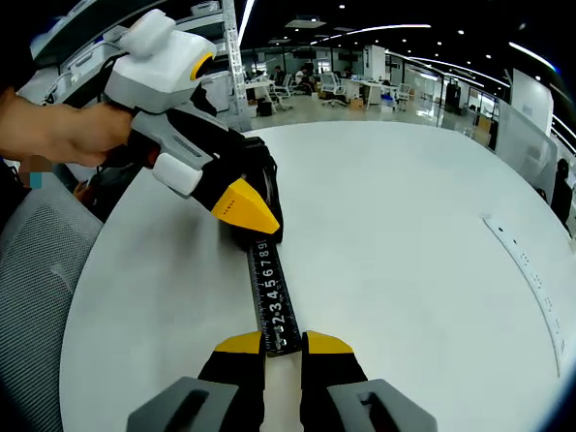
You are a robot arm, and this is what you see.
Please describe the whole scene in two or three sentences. A white table occupies most of the view, with a numbered black measuring strip lying between a gripper at the bottom edge and another white, black and yellow gripper reaching in from the left beside a person's arm. A narrow white strip lies on the right side of the table, and a grey mesh surface is visible at the lower left. In the background is a large open office with desks, chairs and bright linear ceiling lights.
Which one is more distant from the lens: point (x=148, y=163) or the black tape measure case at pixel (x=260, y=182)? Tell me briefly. Looks like the black tape measure case at pixel (x=260, y=182).
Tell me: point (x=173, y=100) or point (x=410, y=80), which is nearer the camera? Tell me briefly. Closer: point (x=173, y=100)
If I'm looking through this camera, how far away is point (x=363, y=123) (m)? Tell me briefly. Looks like 0.517 m.
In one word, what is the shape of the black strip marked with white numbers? Rectangular
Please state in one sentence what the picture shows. The picture shows two grippers with yellow-tipped fingers at a white table, where a black measuring strip with white numbers lies between them.
